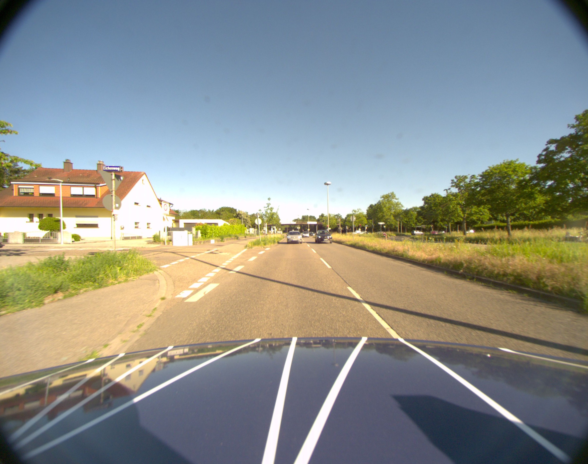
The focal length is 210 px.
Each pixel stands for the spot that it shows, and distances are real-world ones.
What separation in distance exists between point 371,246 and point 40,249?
22.9 metres

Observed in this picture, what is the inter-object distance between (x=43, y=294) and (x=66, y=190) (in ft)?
76.0

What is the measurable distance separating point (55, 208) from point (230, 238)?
16424mm

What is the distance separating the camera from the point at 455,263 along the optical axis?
728cm

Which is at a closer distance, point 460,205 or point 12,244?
point 12,244

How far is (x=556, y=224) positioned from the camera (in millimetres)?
31540

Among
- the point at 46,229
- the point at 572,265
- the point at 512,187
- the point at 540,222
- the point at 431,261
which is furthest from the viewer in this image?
the point at 540,222

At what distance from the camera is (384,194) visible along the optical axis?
6498cm

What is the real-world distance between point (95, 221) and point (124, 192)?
11.9 ft

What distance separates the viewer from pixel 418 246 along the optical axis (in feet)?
42.0

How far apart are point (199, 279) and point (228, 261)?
3.77m

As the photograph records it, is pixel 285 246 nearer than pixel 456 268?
No

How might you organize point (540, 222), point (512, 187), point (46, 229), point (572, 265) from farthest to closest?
point (540, 222) > point (512, 187) > point (46, 229) > point (572, 265)

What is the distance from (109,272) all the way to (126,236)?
1914 cm

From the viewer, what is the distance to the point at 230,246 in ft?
60.5

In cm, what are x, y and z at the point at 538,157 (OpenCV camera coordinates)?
(2407, -758, 2042)

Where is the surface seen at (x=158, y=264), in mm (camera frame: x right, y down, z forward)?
(-5971, 1318, 9052)

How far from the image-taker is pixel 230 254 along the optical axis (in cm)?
1345

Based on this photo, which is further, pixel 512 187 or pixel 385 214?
pixel 385 214

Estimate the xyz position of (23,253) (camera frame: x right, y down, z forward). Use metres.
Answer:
(-14.87, 1.03, 11.31)

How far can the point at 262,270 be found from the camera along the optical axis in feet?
28.0

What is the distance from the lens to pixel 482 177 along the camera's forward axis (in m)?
29.2

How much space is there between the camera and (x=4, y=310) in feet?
11.9
